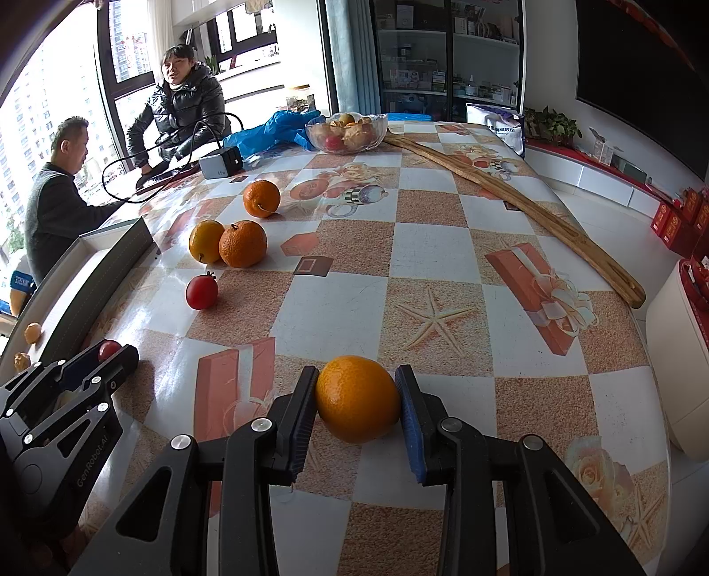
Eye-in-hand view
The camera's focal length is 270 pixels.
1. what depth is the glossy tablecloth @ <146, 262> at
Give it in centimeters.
around 22.2 centimeters
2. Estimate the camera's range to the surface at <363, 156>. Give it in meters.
around 0.338 meters
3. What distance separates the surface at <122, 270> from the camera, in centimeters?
around 20.9 centimeters
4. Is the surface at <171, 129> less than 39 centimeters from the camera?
no
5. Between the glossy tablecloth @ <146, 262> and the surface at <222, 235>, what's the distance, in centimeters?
around 12.7 centimeters
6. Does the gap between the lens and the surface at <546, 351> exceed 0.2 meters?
no
